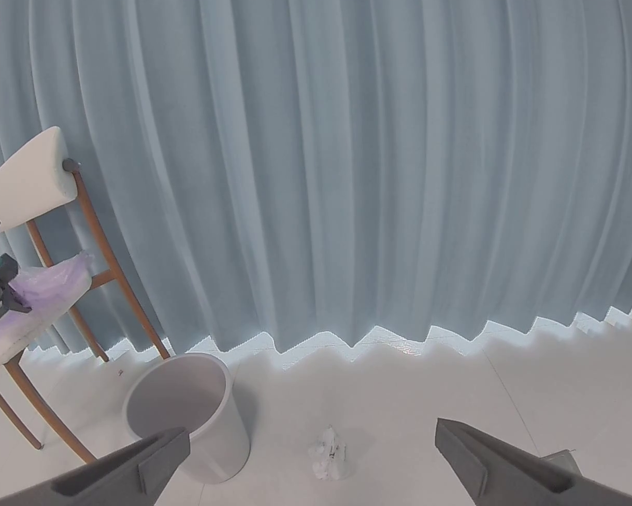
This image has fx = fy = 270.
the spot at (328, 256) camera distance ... 717 millimetres
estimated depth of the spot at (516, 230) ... 672 millimetres
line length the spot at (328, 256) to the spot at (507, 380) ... 645 millimetres
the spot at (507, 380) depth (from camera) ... 631 millimetres
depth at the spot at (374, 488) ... 420 millimetres
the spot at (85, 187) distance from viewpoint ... 557 millimetres
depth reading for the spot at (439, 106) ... 543 millimetres
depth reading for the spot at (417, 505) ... 372 millimetres
